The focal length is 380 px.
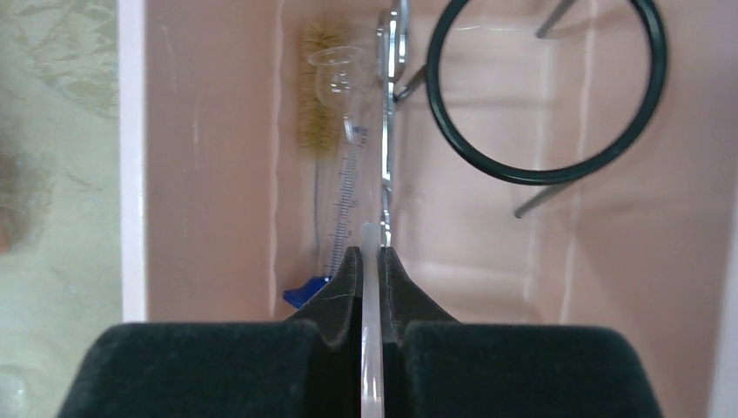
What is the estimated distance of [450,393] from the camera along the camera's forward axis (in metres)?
0.031

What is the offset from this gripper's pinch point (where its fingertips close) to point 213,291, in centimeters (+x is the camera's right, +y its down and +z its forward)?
(-7.6, 2.1, 3.1)

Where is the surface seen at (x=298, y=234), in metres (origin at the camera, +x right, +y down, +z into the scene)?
(-0.054, 0.014, 0.267)

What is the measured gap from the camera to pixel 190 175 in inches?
6.29

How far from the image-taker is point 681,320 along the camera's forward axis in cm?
12.9

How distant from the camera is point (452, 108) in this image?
0.256m

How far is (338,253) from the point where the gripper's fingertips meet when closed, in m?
0.123

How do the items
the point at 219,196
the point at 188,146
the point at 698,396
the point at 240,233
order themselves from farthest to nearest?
the point at 240,233, the point at 219,196, the point at 188,146, the point at 698,396

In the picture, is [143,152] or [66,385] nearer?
[143,152]

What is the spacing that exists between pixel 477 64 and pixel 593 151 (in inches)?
3.80

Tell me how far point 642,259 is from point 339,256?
178mm

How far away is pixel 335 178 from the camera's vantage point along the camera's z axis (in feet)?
0.868

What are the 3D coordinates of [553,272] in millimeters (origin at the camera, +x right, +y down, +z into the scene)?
(113, 36, 240)

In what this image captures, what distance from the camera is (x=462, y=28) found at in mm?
248

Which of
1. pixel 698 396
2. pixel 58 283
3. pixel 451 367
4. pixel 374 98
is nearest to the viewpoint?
pixel 451 367

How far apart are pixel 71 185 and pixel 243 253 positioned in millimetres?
204

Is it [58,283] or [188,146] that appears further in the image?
[58,283]

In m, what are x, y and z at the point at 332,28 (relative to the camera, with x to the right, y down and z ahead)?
(-0.029, -0.123, 0.248)

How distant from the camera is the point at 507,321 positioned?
265mm

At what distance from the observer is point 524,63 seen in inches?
9.70

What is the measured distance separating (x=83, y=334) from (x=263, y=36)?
0.953ft

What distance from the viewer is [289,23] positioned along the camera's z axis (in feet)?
0.756

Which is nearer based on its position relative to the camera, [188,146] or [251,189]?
[188,146]

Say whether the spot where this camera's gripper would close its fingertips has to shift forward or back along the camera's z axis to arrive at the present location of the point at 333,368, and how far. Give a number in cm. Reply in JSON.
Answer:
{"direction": "back", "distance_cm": 10.2}

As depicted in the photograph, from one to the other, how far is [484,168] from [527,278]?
0.149 metres

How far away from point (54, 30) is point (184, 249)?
26.8cm

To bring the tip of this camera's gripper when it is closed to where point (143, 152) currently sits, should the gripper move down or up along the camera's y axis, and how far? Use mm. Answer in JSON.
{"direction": "up", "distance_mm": 38}
